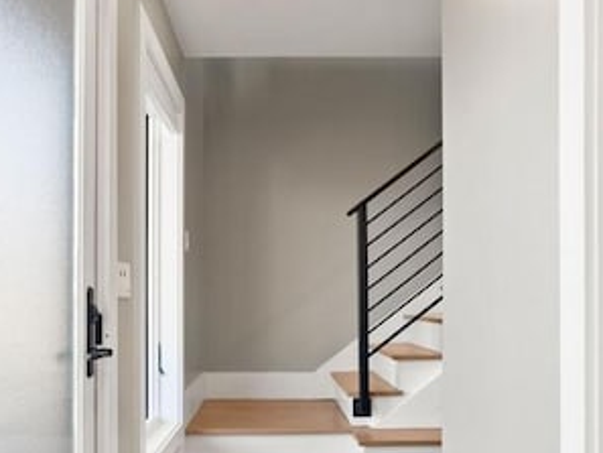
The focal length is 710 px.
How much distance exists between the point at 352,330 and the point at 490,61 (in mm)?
3035

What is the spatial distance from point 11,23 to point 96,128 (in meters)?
0.53

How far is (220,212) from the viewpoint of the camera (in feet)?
15.7

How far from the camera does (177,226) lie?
3.51m

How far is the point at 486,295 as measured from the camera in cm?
188

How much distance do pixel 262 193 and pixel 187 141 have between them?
87cm

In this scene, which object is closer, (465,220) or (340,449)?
(465,220)

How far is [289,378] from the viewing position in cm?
467

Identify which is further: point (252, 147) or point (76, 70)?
point (252, 147)

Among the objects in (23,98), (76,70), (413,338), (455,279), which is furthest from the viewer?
(413,338)

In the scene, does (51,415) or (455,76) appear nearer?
(51,415)

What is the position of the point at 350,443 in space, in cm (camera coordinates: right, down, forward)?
(25, 110, 349)

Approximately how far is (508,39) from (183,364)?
7.71 feet

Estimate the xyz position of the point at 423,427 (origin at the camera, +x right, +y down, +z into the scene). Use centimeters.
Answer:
(61, 101, 346)

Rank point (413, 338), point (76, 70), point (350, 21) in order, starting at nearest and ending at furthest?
point (76, 70) → point (350, 21) → point (413, 338)

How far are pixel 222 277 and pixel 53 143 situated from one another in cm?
314

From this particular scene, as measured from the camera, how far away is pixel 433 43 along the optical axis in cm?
359

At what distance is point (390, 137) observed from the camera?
16.1ft

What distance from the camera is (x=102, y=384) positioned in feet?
6.15

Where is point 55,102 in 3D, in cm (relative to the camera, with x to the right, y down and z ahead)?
(-57, -28, 166)

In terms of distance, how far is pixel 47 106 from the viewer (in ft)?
5.26

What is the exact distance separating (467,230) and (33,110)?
1219 mm

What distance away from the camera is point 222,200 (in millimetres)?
4809
